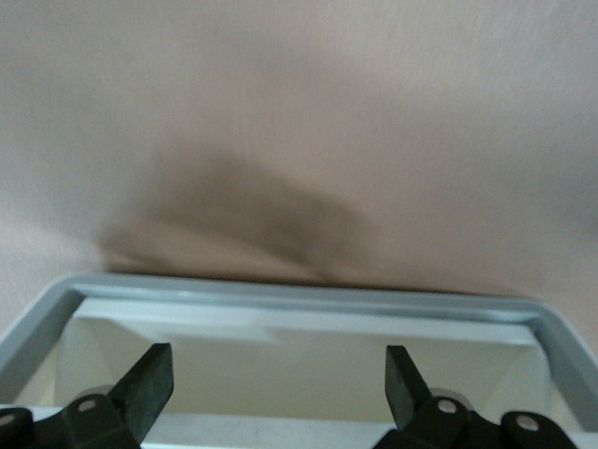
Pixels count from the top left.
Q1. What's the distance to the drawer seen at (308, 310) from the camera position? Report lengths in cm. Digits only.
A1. 19.6

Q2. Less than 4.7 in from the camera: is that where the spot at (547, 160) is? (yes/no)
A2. no

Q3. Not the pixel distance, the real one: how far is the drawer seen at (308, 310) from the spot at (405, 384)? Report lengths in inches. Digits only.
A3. 3.2

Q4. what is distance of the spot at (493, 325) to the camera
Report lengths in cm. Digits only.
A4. 19.5

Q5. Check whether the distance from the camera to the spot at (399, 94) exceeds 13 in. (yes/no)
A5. no

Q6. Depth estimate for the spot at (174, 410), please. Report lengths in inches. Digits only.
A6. 9.7

